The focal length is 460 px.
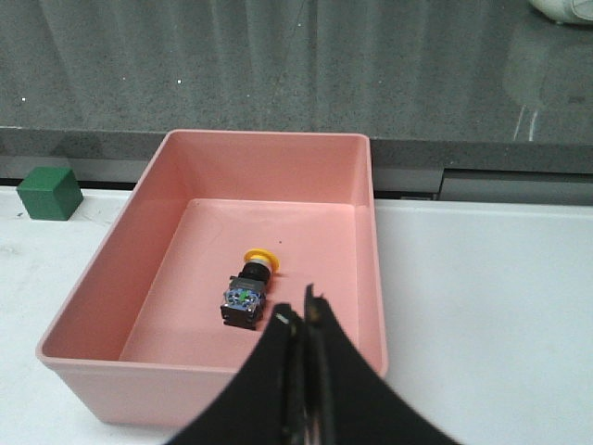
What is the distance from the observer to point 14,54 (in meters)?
0.773

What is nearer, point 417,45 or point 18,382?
point 18,382

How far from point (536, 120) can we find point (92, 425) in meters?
0.575

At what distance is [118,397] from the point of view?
0.336 m

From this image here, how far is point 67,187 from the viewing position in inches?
22.65

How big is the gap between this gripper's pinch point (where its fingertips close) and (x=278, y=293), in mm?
366

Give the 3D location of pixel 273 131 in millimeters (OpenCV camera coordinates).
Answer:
(-24, -99, 561)

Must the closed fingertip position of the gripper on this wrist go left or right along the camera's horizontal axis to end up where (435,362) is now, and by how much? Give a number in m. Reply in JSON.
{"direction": "right", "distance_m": 0.126}

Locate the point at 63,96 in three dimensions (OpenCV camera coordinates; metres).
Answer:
(-0.320, -0.160, 0.641)

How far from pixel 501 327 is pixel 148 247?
0.361 meters

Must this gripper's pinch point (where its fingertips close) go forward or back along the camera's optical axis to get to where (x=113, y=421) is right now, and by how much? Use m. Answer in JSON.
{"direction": "forward", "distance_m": 0.254}

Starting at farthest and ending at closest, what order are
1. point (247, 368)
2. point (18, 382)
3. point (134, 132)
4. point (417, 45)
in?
point (417, 45)
point (134, 132)
point (18, 382)
point (247, 368)

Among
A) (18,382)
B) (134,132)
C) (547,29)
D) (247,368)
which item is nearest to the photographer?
(247,368)

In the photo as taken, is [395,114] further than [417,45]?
No

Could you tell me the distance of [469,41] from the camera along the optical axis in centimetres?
78.5

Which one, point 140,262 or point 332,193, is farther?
point 332,193

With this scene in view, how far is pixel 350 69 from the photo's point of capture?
70.5 cm

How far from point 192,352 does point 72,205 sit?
0.940 feet

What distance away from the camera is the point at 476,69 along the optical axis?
68.9 cm

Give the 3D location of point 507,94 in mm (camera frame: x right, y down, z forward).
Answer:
(290, -160, 625)

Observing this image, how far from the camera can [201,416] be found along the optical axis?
0.226 ft

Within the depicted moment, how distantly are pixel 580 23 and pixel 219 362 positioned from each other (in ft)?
2.819

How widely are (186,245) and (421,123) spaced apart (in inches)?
12.62

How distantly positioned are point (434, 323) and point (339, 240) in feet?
0.470

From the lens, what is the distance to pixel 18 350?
1.417 ft

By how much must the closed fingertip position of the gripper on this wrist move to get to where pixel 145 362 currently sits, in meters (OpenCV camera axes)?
(-0.137, 0.104, 0.299)

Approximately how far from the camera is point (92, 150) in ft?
1.920
